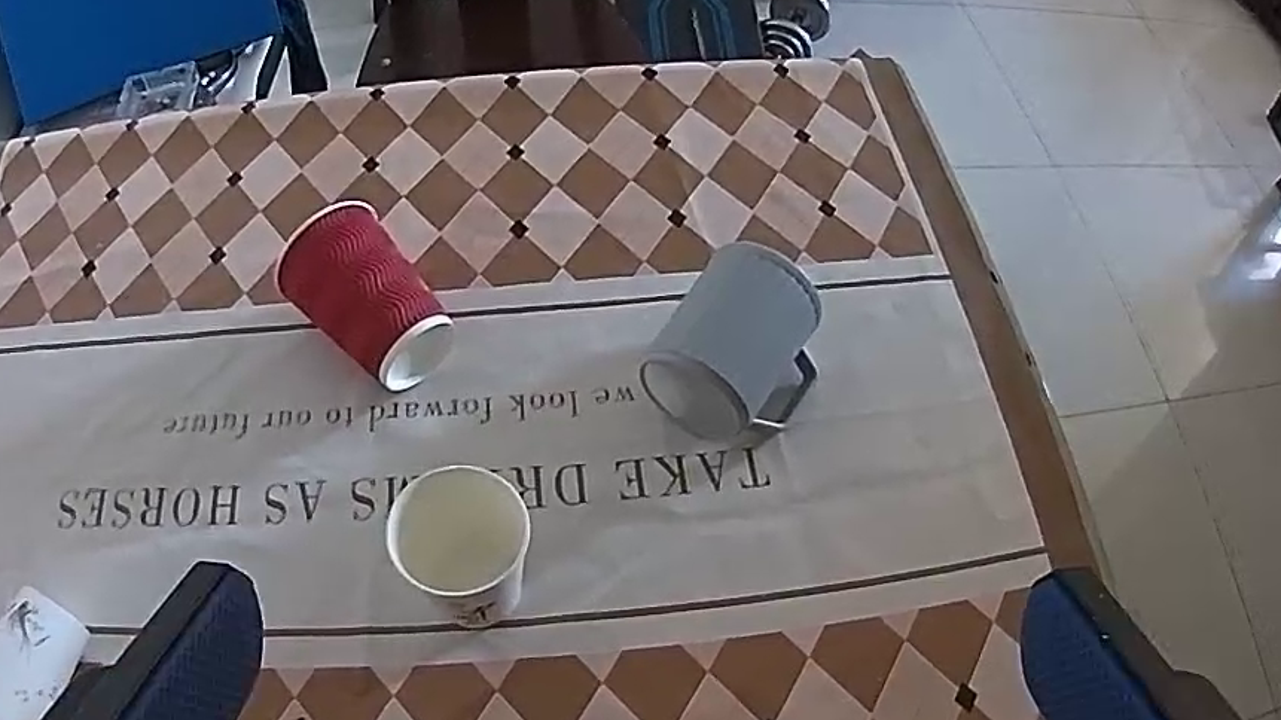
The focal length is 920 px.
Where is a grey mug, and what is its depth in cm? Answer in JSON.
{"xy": [732, 369], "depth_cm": 54.5}
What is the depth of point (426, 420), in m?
0.60
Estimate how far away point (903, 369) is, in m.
0.63
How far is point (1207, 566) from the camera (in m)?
1.27
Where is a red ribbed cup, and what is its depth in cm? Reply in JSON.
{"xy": [344, 270], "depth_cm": 57.9}
